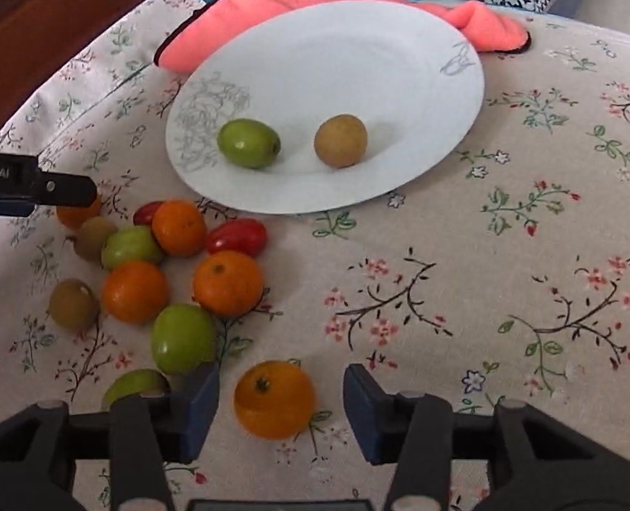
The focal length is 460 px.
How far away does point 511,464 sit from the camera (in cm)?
6.5

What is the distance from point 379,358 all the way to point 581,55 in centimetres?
26.8

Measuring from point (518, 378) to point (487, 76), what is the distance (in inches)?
7.88

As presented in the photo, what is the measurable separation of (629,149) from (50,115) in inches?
18.24

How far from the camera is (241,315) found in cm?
21.2

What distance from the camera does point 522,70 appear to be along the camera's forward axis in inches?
10.78

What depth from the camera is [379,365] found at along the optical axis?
0.186 m

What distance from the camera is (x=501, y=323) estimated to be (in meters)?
0.183

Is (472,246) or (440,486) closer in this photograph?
(440,486)

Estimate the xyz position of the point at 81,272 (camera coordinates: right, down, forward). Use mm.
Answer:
(-142, 10, 257)

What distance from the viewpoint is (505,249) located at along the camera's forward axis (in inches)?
7.96

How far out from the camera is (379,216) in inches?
8.91

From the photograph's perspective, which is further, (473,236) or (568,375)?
(473,236)

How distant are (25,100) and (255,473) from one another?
41.2 centimetres

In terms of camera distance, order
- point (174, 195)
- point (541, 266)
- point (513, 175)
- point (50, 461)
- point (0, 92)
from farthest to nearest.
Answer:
point (0, 92) > point (174, 195) > point (513, 175) > point (541, 266) > point (50, 461)

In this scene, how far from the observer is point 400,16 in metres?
0.297

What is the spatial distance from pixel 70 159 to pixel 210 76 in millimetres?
135

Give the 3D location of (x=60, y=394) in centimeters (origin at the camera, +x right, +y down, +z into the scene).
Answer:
(-13.3, 7.3, 20.9)

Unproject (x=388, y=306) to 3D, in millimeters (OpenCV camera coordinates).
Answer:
(32, 22, 197)

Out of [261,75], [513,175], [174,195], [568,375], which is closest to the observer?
[568,375]

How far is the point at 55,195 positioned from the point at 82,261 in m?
0.061

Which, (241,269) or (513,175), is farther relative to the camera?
(513,175)

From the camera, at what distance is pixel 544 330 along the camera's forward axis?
176 millimetres
